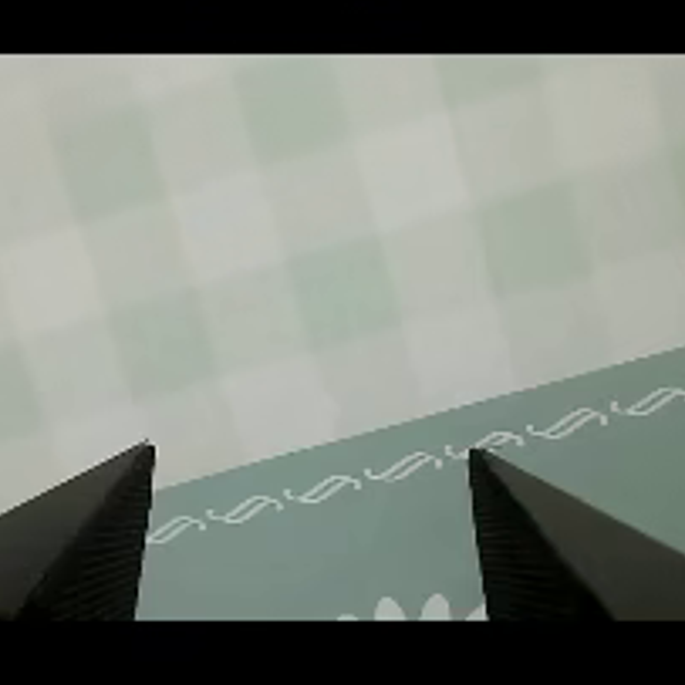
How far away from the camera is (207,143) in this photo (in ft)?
1.074

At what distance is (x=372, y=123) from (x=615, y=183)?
3.89 inches

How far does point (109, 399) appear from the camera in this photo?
1.122ft

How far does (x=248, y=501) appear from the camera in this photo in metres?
0.345

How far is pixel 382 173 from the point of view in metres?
0.326

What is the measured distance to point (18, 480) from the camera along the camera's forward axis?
0.348 meters

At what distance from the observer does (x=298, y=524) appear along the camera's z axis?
13.59 inches

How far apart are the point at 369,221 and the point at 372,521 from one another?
4.97 inches

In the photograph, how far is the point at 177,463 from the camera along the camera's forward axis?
0.344m

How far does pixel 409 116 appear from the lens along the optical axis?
1.060 ft

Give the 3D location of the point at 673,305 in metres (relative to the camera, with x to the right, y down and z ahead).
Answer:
(0.132, -0.015, 0.329)

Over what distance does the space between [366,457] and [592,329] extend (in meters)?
0.106

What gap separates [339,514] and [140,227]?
0.146m

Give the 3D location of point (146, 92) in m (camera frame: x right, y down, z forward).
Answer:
(-0.079, -0.101, 0.326)

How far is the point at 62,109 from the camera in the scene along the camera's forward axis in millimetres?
328

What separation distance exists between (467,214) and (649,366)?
9.6 cm

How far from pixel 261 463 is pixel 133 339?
75 millimetres

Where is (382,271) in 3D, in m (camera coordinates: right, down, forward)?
(0.016, -0.029, 0.331)
